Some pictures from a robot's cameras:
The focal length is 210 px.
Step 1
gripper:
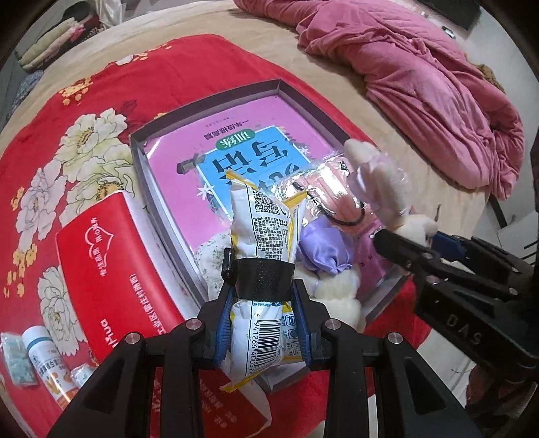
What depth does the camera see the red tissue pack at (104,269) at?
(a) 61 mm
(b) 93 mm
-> b
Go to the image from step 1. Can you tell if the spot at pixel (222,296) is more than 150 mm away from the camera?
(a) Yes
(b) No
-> b
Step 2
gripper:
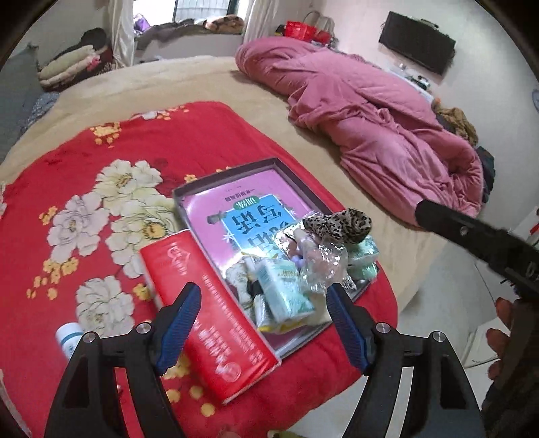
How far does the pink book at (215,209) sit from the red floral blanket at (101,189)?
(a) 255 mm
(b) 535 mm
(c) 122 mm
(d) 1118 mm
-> a
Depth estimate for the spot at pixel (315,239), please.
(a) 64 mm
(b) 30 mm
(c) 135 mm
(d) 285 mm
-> d
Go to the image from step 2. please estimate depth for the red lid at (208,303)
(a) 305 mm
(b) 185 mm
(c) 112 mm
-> b
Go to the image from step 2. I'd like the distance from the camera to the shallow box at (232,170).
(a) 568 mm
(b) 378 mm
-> b
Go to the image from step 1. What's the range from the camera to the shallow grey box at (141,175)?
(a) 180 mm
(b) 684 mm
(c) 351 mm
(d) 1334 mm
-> a
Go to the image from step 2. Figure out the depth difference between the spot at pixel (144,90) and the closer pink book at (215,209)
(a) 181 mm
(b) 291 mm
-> b
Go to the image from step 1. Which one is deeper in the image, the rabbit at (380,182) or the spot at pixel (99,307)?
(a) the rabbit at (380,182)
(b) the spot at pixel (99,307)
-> a
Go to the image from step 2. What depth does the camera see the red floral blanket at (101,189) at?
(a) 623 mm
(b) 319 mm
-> b
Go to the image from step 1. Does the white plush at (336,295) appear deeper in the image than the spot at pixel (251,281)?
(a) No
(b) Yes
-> b
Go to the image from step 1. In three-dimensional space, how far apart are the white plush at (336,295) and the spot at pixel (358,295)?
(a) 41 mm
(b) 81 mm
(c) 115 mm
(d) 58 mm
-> d
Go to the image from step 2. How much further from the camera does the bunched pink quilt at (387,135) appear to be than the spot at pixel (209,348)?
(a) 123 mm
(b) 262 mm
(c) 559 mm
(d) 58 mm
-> b
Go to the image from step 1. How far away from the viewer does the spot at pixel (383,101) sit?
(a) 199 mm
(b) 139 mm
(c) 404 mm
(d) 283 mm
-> d
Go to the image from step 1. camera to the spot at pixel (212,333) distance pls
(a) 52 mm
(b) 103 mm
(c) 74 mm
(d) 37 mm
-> c
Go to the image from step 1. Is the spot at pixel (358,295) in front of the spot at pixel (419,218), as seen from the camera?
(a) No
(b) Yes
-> a
